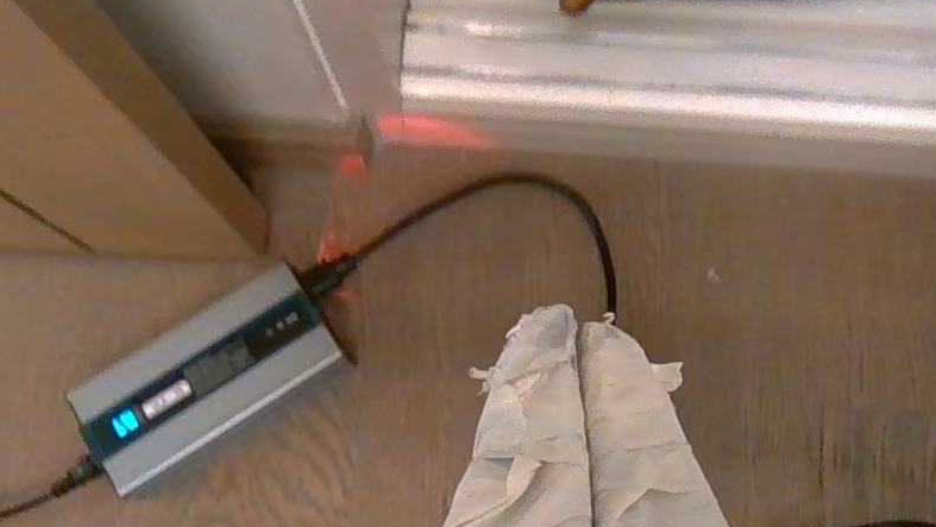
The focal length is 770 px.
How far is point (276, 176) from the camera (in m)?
0.715
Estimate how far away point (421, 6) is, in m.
0.676
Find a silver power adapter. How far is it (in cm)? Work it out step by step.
Pixel: (189, 390)
Opposite edges: (90, 453), (319, 314)
Apparent size = √((319 − 90)² + (453 − 314)²) = 268 px
Physical size ≈ 21.7 cm
Distance = focal length × physical size ÷ apparent size = 770 × 21.7 ÷ 268 = 62.3 cm
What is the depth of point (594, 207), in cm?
70.6
